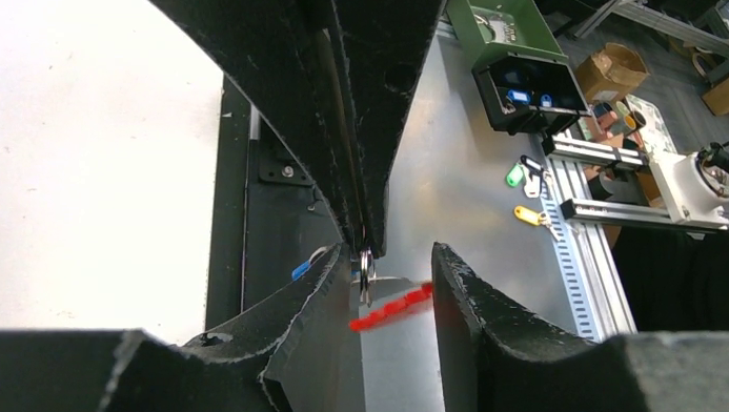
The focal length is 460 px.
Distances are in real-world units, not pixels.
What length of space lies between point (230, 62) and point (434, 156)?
608 mm

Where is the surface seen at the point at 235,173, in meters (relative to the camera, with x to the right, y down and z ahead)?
(-0.152, -0.038, 0.552)

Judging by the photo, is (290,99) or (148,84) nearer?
(290,99)

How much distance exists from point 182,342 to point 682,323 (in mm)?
902

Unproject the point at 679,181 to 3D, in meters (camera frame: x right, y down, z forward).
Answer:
(0.602, -0.047, 0.824)

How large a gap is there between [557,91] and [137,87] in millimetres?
678

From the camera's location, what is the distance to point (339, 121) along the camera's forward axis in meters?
0.114

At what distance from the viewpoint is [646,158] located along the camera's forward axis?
0.863 m

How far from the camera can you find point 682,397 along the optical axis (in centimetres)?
2.9

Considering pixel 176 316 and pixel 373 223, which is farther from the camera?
pixel 176 316

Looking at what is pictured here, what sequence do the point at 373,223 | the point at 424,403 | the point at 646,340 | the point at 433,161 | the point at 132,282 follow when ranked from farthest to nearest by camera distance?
the point at 433,161, the point at 424,403, the point at 132,282, the point at 373,223, the point at 646,340

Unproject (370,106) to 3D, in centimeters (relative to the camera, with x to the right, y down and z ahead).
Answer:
(0.2, -2.3, 10.6)

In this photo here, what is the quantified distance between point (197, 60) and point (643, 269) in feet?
3.005

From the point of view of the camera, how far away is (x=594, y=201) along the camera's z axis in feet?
2.457

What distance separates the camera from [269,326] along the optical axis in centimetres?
8.1

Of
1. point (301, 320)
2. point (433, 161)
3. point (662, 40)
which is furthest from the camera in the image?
point (662, 40)

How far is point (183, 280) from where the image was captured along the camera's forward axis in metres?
0.477

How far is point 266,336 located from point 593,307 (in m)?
0.713

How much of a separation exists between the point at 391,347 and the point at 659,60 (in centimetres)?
357.2

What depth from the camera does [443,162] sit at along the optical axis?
0.687 metres

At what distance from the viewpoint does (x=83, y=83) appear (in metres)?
0.534

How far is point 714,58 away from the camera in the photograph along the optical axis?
335.5 centimetres
